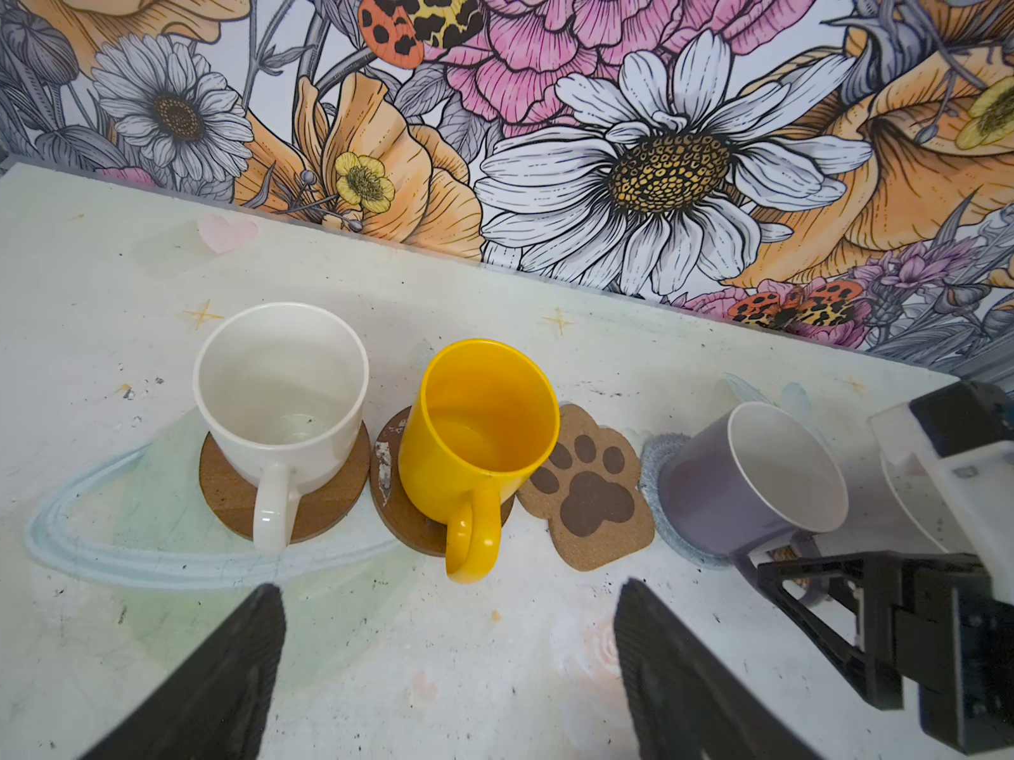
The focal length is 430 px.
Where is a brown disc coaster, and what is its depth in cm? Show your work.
Position in the image: (393, 501)
Edges: (384, 426), (420, 552)
Apparent size = √((420 - 384)² + (552 - 426)²) = 131 px
Physical size ≈ 8.7 cm
Distance from the camera = focal length · physical size / apparent size = 430 · 8.7 / 131 = 28.6 cm
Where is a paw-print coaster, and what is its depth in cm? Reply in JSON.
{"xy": [589, 492], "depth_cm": 34.1}
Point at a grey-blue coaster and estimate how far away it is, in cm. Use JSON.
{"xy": [659, 454], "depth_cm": 37.8}
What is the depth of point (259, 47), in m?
0.340
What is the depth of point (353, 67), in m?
0.347
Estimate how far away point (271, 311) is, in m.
0.231
